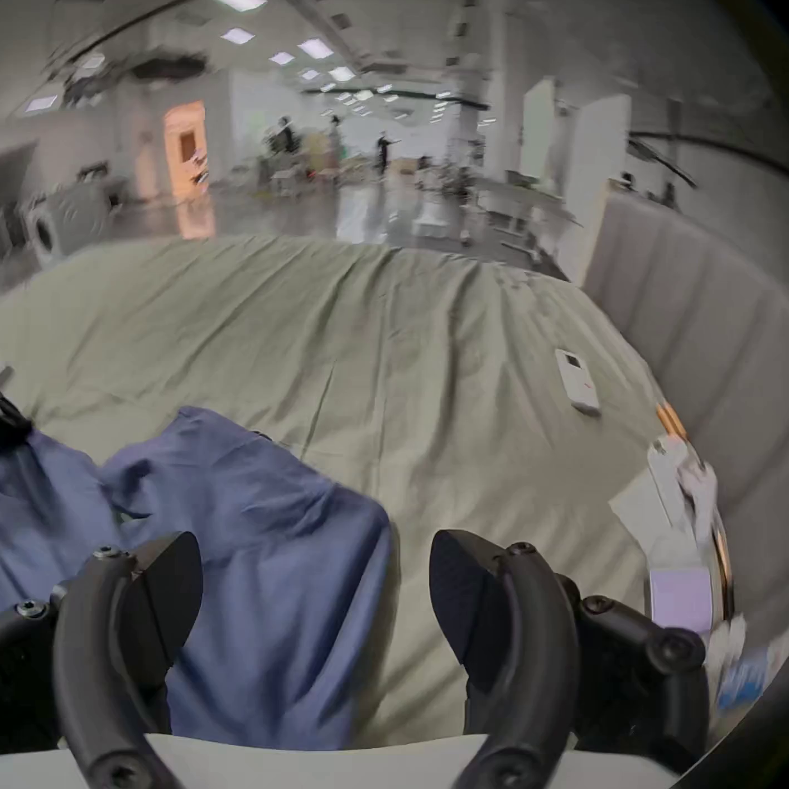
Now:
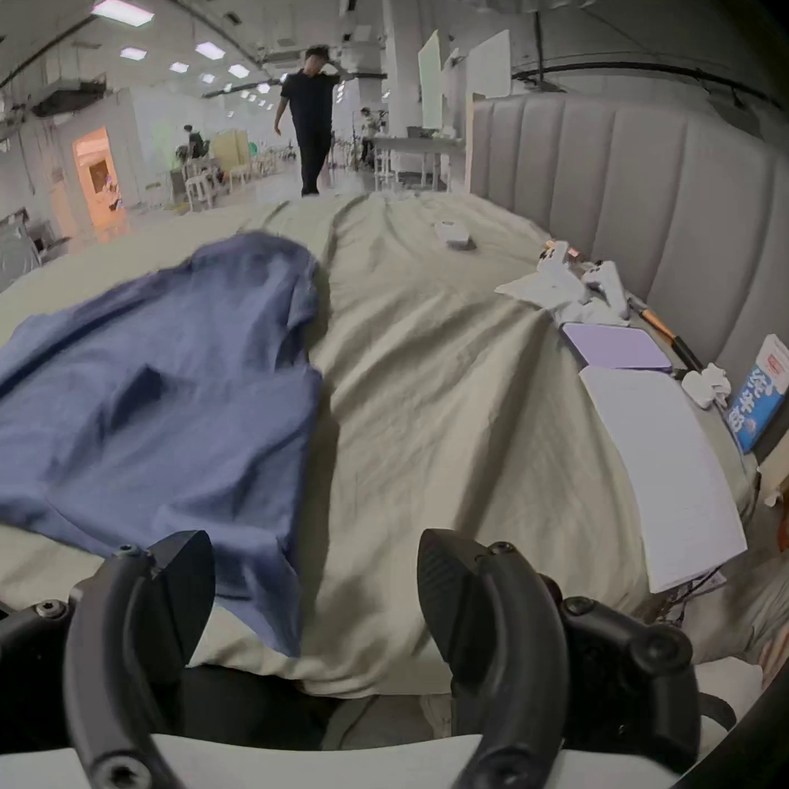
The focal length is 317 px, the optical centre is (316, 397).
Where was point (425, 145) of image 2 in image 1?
[522, 194]
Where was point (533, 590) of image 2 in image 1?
on the gripper
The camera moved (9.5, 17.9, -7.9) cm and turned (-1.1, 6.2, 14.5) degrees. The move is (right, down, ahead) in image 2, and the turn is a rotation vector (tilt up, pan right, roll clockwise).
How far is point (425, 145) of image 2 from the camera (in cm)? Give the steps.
Same point in image 1: (522, 194)
Lens distortion: too large to triangulate
Depth by eye ≈ 236.3 cm
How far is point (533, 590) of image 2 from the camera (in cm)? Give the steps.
Same point in image 1: it moves with the camera, so can't triangulate
Depth by eye ≈ 5.8 cm
